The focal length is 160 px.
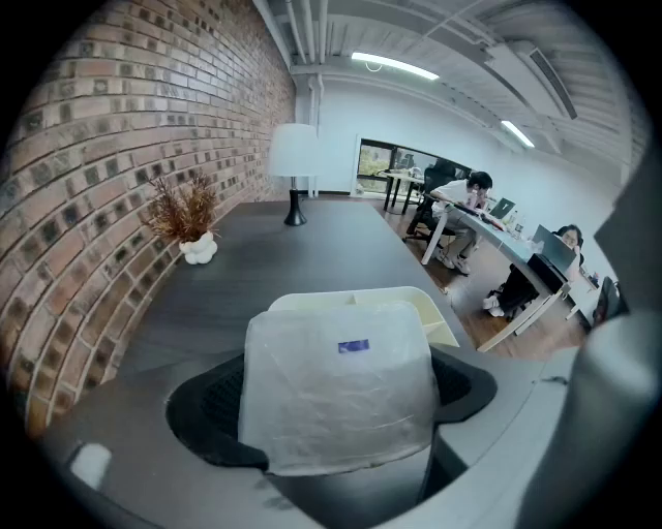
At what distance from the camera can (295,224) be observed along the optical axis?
56.6cm

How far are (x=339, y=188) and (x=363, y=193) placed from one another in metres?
0.524

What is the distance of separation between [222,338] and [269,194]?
149.2 centimetres

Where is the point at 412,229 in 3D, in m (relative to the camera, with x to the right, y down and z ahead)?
(1.044, -0.456, 1.909)

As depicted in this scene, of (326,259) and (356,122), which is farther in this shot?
(356,122)

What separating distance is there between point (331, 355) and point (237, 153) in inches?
45.94

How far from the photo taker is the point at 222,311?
26.1 centimetres

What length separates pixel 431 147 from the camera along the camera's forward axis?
8.201 feet

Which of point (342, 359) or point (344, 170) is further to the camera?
point (344, 170)

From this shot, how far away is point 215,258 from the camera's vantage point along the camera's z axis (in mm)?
391

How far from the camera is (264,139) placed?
3.599 ft

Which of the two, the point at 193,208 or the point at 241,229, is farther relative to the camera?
the point at 241,229

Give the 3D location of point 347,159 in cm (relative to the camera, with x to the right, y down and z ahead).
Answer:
(27.0, -202.8, 268.1)

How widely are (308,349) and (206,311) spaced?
307mm

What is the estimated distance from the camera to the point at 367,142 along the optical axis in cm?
256.3

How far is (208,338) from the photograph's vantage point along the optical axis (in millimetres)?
214

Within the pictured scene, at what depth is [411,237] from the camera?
188.1cm

